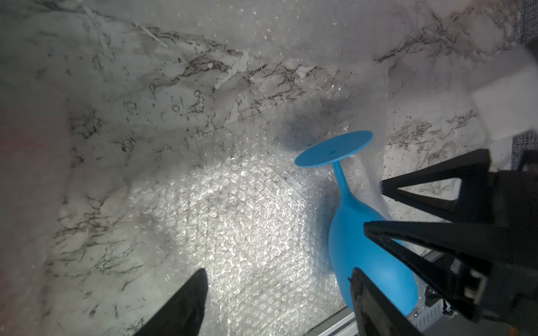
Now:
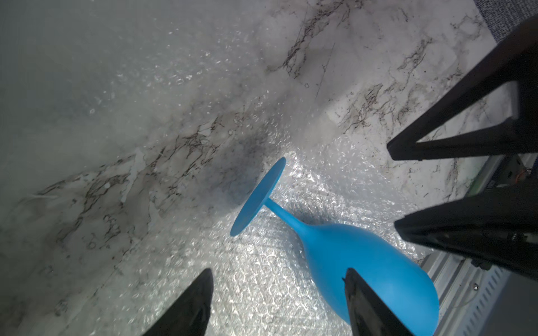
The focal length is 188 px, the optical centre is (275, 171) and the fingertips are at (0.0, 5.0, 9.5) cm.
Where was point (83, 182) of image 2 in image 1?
[193, 49]
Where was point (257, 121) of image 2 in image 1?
[340, 92]
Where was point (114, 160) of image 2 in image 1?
[224, 47]
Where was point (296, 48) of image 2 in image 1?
[392, 53]
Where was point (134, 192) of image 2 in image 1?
[227, 86]
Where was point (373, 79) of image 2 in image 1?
[428, 117]
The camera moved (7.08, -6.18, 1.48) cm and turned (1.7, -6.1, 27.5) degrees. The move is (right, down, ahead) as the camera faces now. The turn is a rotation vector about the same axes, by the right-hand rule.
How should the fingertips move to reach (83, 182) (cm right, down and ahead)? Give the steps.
Same point in image 1: (193, 49)
Lens distortion: small
Without the rotation = (193, 49) rotated by (-1.7, 6.1, -27.5) degrees = (174, 106)
Disparity in x = 174 - 83 = 91 px
Pixels from centre = 174 - 275 = -101 px
Depth = (focal length * move right - pixels from centre * move ahead) / disparity = (188 * 7.08 - (-101) * 1.48) / 91 = (1331.04 - (-149.48)) / 91 = 1480.52 / 91 = 16.3 cm
Right of the camera = (x - centre x) * depth / focal length = (83 - 275) * 16.3 / 188 = -16.6 cm
Down from the camera = (y - centre y) * depth / focal length = (182 - 171) * 16.3 / 188 = 1.0 cm
Offset = (right, down, depth) - fingertips = (-16.6, 1.0, 16.3) - (0.0, 5.0, 9.5) = (-16.6, -4.0, 6.8) cm
Is that point where the fingertips would close? no
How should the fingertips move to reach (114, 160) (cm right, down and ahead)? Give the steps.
Same point in image 1: (224, 47)
Lens distortion: small
Without the rotation = (224, 47) rotated by (-1.7, 6.1, -27.5) degrees = (198, 90)
Disparity in x = 198 - 114 = 84 px
Pixels from centre = 198 - 275 = -77 px
Depth = (focal length * move right - pixels from centre * move ahead) / disparity = (188 * 7.08 - (-77) * 1.48) / 84 = (1331.04 - (-113.96)) / 84 = 1445 / 84 = 17.2 cm
Right of the camera = (x - centre x) * depth / focal length = (114 - 275) * 17.2 / 188 = -14.7 cm
Down from the camera = (y - centre y) * depth / focal length = (160 - 171) * 17.2 / 188 = -1.0 cm
Offset = (right, down, depth) - fingertips = (-14.7, -1.0, 17.2) - (0.0, 5.0, 9.5) = (-14.7, -6.0, 7.7) cm
Is that point where the fingertips would close? no
